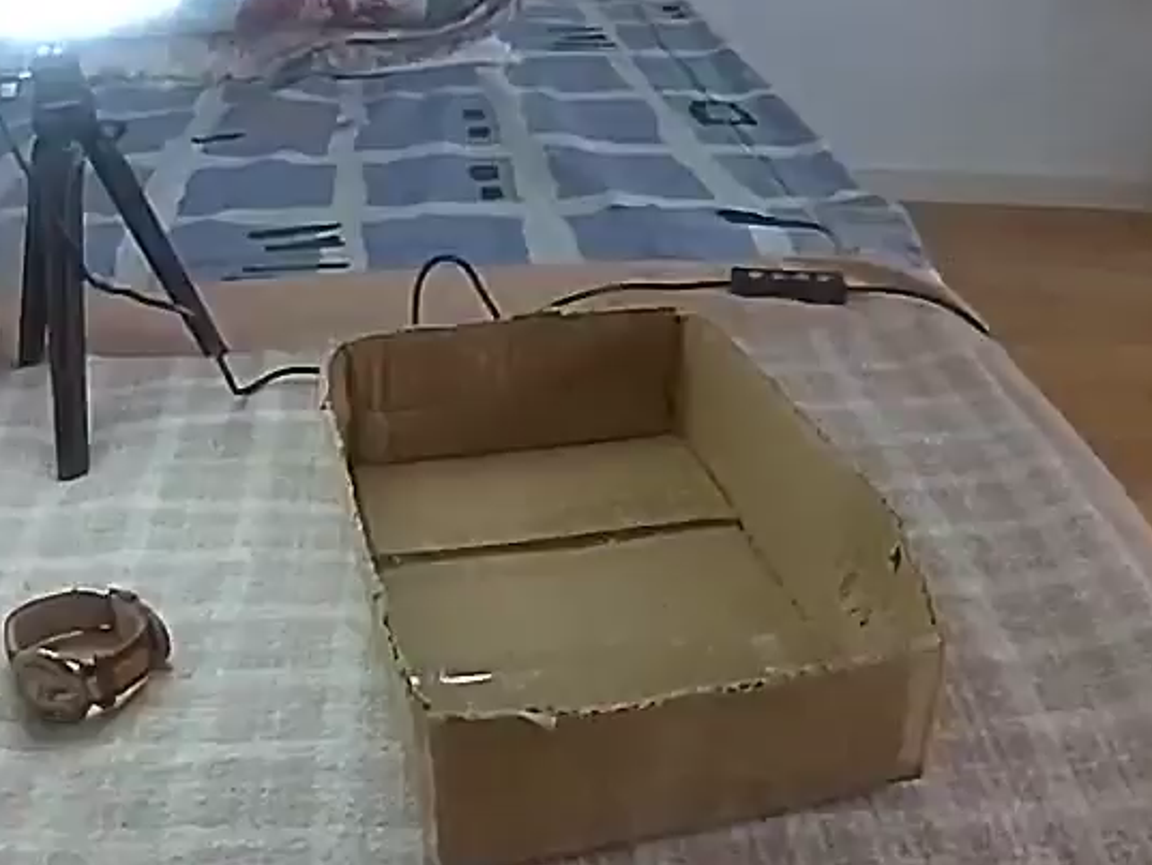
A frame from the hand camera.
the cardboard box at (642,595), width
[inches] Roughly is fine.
8 inches.
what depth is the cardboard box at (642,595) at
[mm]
508 millimetres.
